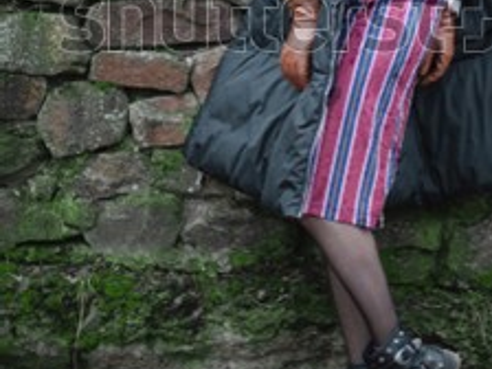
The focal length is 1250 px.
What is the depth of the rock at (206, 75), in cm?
320.9
